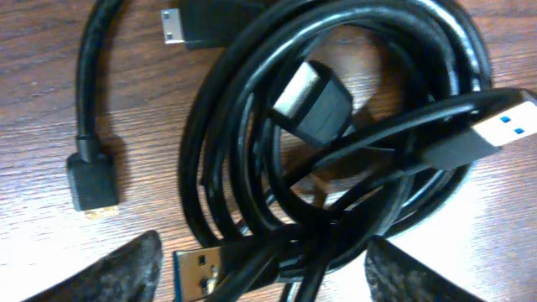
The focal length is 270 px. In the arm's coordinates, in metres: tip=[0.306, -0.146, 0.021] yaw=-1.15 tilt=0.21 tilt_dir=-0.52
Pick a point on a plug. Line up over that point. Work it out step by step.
Plug: pixel (312, 108)
Going straight down, the gripper lands at: (266, 247)
Error right in the picture ≈ 0.011 m
Error up in the picture ≈ 0.050 m
Picture right, in the arm's axes = (cos(yaw), sin(yaw)) = (cos(-1.15), sin(-1.15)) = (0.408, -0.913)
Picture up, in the arm's axes = (-sin(yaw), cos(yaw)) = (0.913, 0.408)
Move = error right * picture right + error up * picture up = 0.011 * (0.408, -0.913) + 0.050 * (0.913, 0.408) = (0.050, 0.010) m
New position = tip + move = (0.306, -0.146) + (0.050, 0.010) = (0.356, -0.136) m
Length of the move = sqrt(0.050^2 + 0.010^2) = 0.051 m
Lined up before the move (within 0.02 m)? 0.051 >= 0.02, so no
